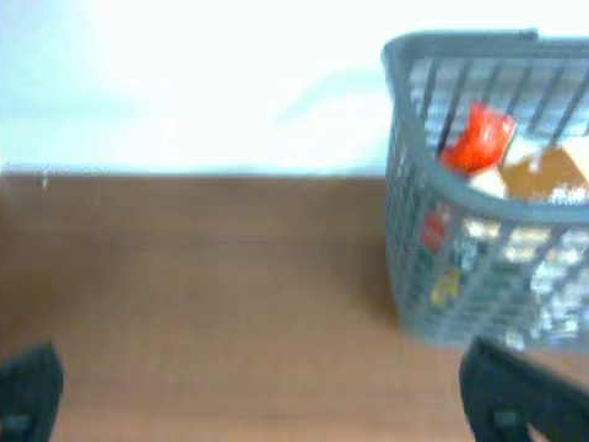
Input: Is the gripper going to be short of the basket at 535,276 even after moving 3 in in the direction it points? Answer yes or no.
Output: Yes
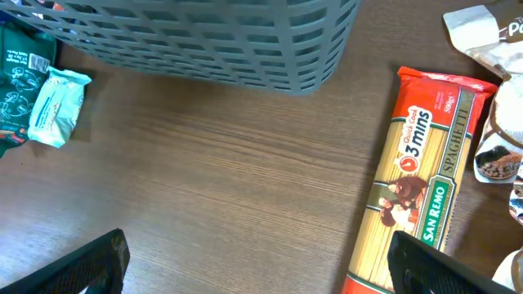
Input: Is the gripper going to be short of the spaghetti pack at 414,189 even after moving 5 in in the direction it points? Answer yes or no.
Output: Yes
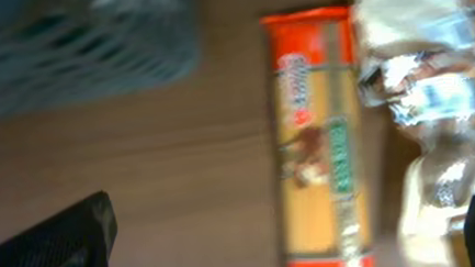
Input: Is the gripper going to be short of the basket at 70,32 even after moving 6 in in the direction it points? Answer yes or no.
Output: No
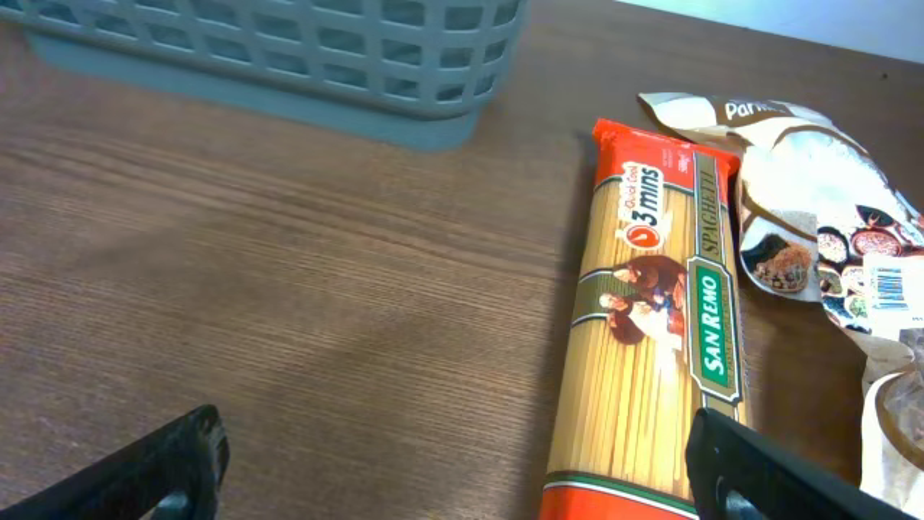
Input: Is the gripper going to be short of the basket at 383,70 even after moving 4 in in the direction it points? Answer yes or no.
Output: Yes
